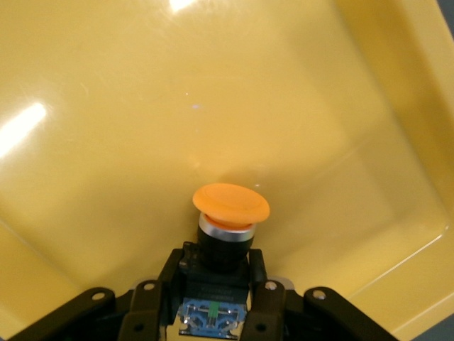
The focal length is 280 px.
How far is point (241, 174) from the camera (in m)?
0.160
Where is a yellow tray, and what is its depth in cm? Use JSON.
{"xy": [316, 104], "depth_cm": 15.3}
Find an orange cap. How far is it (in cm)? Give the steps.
Pixel: (234, 206)
Opposite edges: (196, 206), (269, 206)
Span in the image = 269 − 196 = 73 px
True span ≈ 3.6 cm
Depth = focal length × true span / span in the image = 280 × 3.6 / 73 = 13.8 cm
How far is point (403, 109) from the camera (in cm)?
15.5
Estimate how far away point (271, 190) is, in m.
0.165
